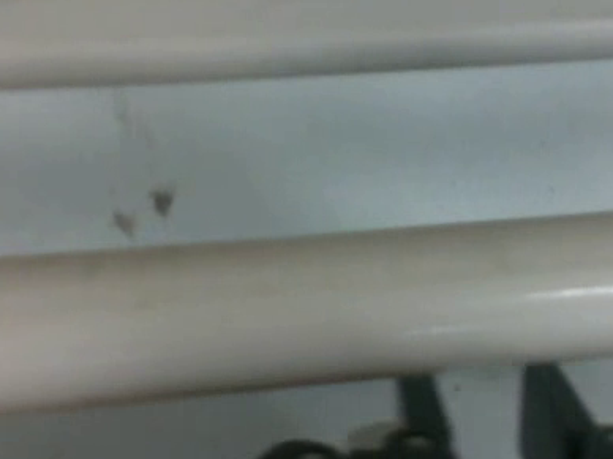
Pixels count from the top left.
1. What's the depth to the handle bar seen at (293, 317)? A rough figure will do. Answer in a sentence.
Relative to the camera, the handle bar seen at (293, 317) sits at a depth of 0.13 metres.
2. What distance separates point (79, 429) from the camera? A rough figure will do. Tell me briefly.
The distance between the lens and point (79, 429) is 0.24 metres.
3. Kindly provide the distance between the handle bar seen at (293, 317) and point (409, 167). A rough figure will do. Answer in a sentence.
The real-world distance between the handle bar seen at (293, 317) and point (409, 167) is approximately 0.15 metres.
